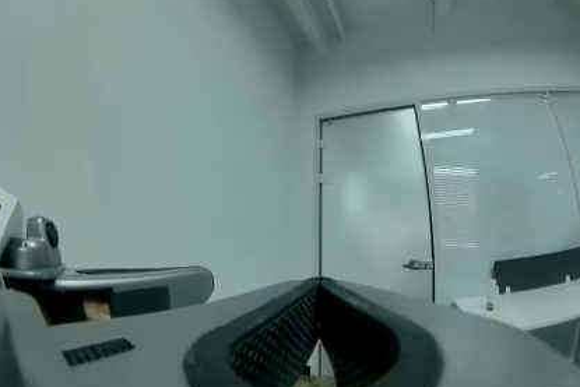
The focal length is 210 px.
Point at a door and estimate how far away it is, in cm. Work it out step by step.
Location: (372, 206)
Edge pixels: (319, 204), (430, 203)
Size in the image = sqrt((430 - 319)^2 + (204 - 203)^2) = 111 px
True size: about 91.7 cm
Depth = focal length * true size / size in the image = 210 * 91.7 / 111 = 173.5 cm
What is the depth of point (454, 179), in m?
1.484
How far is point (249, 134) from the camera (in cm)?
146.8
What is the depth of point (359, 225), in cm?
168.6
